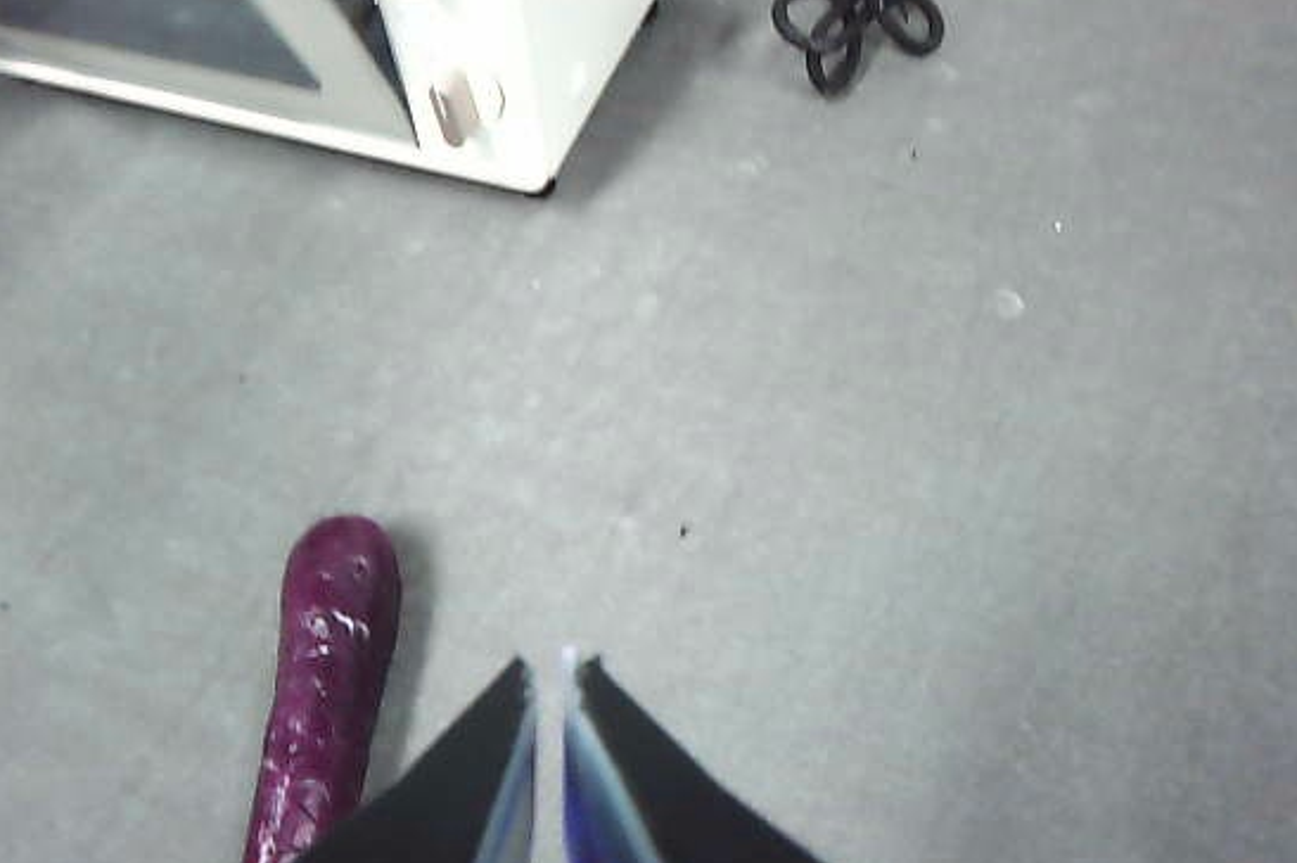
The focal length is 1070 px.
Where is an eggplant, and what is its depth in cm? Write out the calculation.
Position in the image: (323, 693)
Endpoints: (275, 695), (378, 711)
Size in pixels = sqrt((378 - 275)^2 + (711 - 695)^2) = 104 px
Actual size ≈ 3.6 cm
Depth = focal length * actual size / size in pixels = 1070 * 3.6 / 104 = 37.0 cm
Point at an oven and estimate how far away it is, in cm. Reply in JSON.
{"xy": [544, 8], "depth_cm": 43.3}
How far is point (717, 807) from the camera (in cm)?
9.3
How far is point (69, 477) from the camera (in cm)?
46.6
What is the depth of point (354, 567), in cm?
38.4
